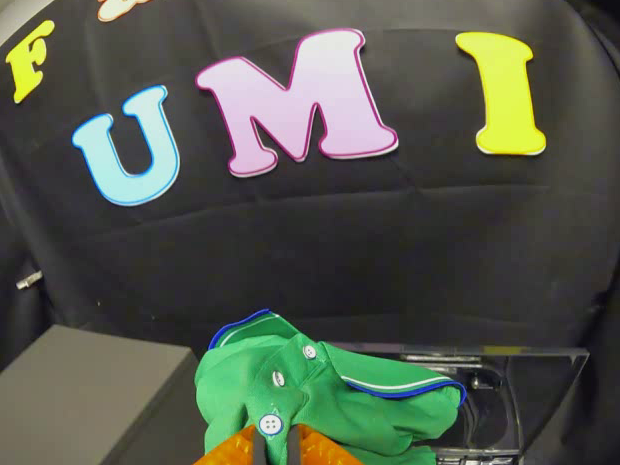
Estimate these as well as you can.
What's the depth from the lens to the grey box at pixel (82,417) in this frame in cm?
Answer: 23.7
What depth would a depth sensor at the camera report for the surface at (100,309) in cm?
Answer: 101.8
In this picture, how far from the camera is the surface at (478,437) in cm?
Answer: 29.4
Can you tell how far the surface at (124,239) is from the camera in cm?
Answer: 85.5
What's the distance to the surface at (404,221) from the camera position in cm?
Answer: 70.4
